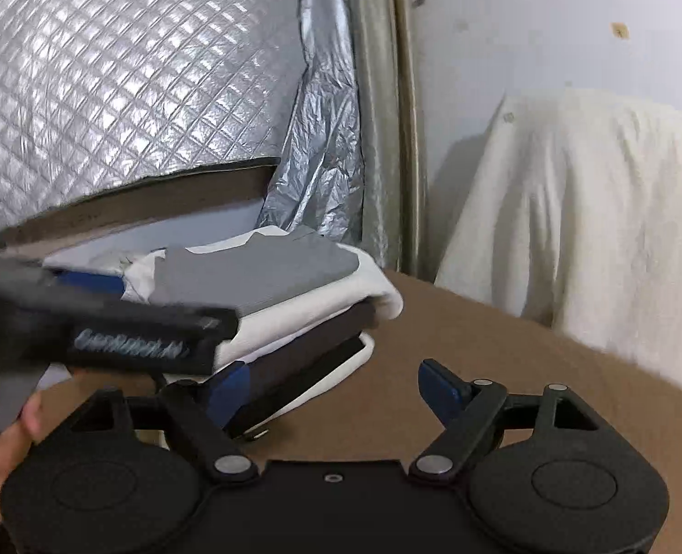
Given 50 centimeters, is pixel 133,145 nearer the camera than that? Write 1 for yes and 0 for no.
0
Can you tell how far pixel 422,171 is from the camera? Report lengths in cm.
~122.3 centimeters
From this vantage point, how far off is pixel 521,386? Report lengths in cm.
~50.4 centimeters
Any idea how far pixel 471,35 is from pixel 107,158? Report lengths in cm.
~124.4 centimeters
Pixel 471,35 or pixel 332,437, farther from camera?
Pixel 471,35
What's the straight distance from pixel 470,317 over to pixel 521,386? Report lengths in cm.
~23.0 centimeters
